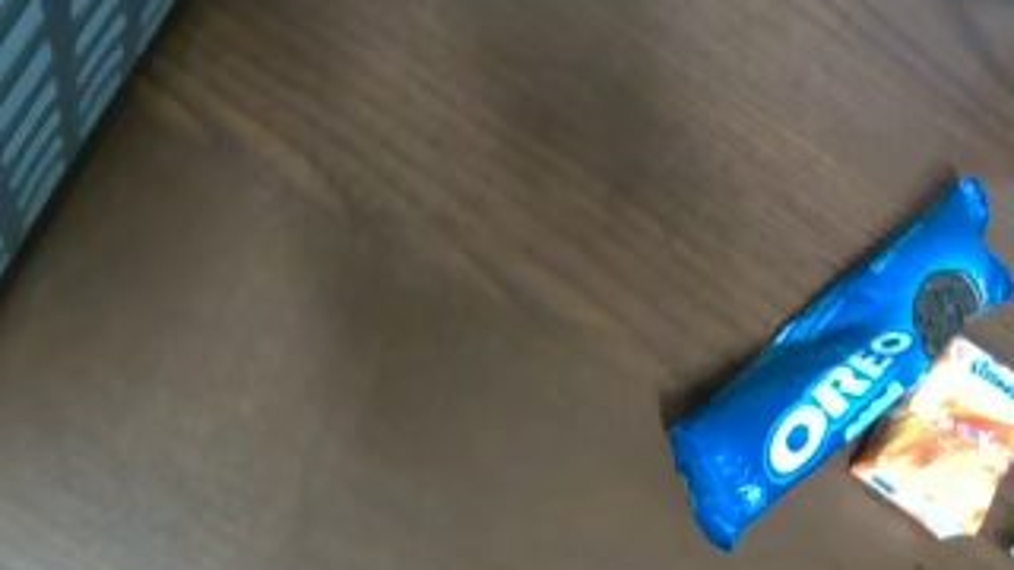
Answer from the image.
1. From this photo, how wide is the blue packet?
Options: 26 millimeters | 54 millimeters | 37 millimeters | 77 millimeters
54 millimeters
